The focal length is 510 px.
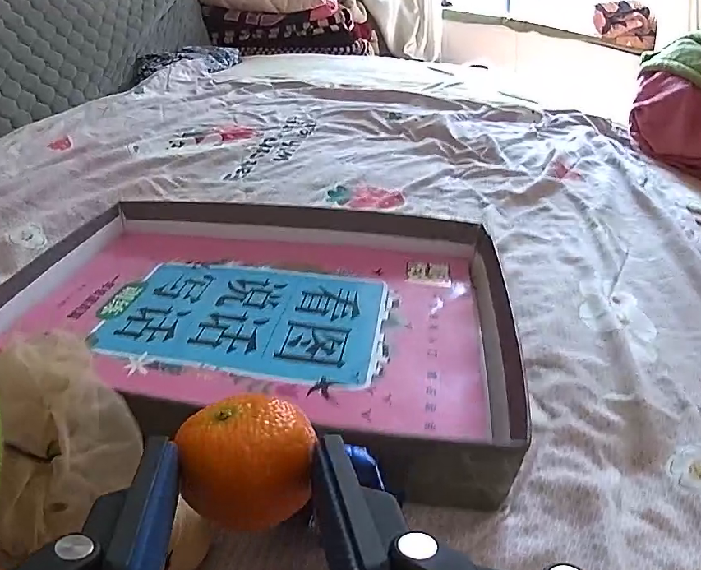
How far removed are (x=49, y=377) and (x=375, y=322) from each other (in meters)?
0.189

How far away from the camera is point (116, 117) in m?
0.729

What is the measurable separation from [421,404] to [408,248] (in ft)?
0.556

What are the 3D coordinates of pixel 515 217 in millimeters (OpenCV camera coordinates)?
(160, -65, 466)

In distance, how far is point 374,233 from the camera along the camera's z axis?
382 mm

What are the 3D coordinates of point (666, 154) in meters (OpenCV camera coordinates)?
(0.568, -0.233, 0.745)

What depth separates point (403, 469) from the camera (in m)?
0.184

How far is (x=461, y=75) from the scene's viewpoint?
1.411 meters

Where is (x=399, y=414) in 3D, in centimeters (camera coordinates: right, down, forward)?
(2.4, 5.9, 22.7)

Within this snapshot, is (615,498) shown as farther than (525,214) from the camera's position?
No

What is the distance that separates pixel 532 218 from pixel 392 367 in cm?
27.8

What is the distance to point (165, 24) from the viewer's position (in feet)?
4.581

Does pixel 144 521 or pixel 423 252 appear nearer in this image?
pixel 144 521

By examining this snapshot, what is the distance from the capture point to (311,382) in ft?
0.810

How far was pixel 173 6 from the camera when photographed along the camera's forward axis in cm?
144.4

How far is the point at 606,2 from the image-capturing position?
2.238 meters

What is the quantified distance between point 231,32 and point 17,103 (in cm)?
112.6

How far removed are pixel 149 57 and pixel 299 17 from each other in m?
0.698

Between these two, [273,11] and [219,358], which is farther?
[273,11]

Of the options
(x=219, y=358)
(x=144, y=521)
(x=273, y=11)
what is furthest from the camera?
(x=273, y=11)

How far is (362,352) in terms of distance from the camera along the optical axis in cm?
27.2

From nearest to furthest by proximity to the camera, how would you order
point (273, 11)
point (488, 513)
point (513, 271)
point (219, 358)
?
point (488, 513) < point (219, 358) < point (513, 271) < point (273, 11)

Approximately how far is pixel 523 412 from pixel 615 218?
0.375 meters
